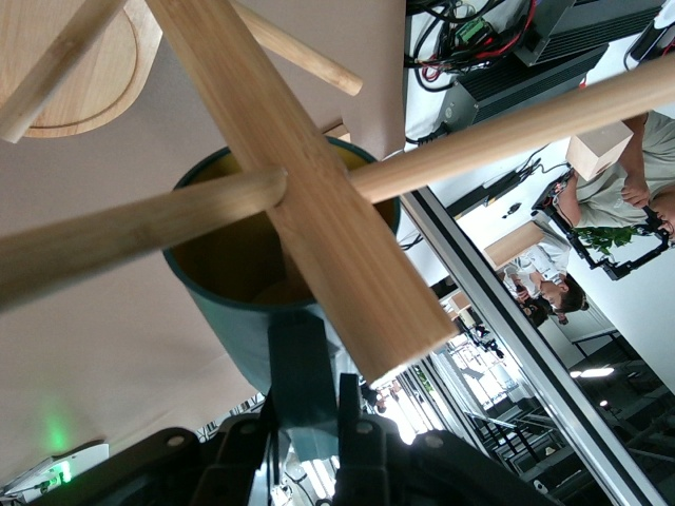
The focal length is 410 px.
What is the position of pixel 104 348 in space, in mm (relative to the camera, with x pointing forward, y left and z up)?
(661, 384, -148)

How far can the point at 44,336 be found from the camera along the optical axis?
543mm

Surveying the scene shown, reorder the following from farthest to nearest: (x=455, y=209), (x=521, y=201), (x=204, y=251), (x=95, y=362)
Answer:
(x=521, y=201), (x=455, y=209), (x=95, y=362), (x=204, y=251)

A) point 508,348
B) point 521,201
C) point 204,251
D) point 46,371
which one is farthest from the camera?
point 521,201

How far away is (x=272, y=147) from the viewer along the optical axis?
10.4cm

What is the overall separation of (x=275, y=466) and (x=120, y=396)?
927 millimetres

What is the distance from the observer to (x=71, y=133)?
1.014 feet

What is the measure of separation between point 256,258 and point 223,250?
0.074ft

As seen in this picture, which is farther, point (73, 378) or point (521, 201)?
point (521, 201)

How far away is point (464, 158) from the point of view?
0.310 ft

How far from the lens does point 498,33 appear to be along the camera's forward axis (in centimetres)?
48.9

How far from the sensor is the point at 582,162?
1.12 metres

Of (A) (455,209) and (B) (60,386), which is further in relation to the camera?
(A) (455,209)

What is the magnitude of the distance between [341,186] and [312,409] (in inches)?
2.55

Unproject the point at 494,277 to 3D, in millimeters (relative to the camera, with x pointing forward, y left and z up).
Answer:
(551, -207, -27)

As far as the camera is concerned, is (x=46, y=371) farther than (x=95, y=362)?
No

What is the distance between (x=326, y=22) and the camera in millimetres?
365

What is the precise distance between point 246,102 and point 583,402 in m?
0.54

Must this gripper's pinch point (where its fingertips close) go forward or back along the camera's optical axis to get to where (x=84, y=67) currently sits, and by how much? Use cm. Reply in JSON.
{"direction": "forward", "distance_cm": 11.3}

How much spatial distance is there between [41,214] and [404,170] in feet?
1.31

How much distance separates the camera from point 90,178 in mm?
369

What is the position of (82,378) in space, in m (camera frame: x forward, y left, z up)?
(0.714, 0.455, -0.214)

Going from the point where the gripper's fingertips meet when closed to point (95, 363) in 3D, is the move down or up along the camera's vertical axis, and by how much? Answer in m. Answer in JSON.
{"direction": "down", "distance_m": 0.117}

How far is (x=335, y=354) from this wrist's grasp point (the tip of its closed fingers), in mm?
38

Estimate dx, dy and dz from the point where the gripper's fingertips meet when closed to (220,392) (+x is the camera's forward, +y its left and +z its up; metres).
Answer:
(1.199, 0.391, -0.390)

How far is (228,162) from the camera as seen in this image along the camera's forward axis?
0.15 meters

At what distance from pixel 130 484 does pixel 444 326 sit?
8.0 centimetres
